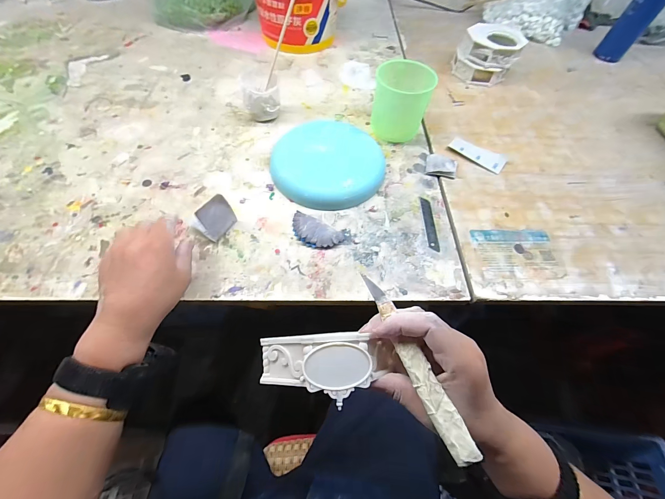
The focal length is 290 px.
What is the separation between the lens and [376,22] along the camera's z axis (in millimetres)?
766

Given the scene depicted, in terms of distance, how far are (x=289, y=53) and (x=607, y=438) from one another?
142.0 centimetres

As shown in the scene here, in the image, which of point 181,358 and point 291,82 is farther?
point 181,358

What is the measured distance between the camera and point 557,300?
38.4 cm

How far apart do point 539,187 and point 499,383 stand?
1.030m

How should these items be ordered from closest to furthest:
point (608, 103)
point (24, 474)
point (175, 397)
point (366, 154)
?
point (24, 474)
point (366, 154)
point (608, 103)
point (175, 397)

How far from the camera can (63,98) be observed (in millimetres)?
550

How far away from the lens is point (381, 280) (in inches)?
15.05

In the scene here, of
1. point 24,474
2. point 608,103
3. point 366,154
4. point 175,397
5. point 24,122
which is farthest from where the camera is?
point 175,397

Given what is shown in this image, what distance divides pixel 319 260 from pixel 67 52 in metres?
0.768

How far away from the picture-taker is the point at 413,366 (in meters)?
0.219

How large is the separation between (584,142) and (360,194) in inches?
18.27

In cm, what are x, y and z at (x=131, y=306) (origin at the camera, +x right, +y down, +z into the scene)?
(-17.5, 4.9, 25.2)

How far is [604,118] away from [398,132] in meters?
0.452

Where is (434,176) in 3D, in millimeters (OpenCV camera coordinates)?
(172, -122, 486)

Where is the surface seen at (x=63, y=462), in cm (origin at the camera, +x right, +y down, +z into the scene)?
(-19.9, 15.8, 21.4)

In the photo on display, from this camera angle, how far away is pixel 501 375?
119.5 centimetres

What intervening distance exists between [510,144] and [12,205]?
2.664 feet

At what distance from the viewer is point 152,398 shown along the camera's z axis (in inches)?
36.80

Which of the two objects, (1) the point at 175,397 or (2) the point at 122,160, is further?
(1) the point at 175,397

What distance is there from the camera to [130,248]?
275 mm

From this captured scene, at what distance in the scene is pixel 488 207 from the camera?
1.491 feet

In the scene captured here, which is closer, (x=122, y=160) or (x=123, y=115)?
(x=122, y=160)
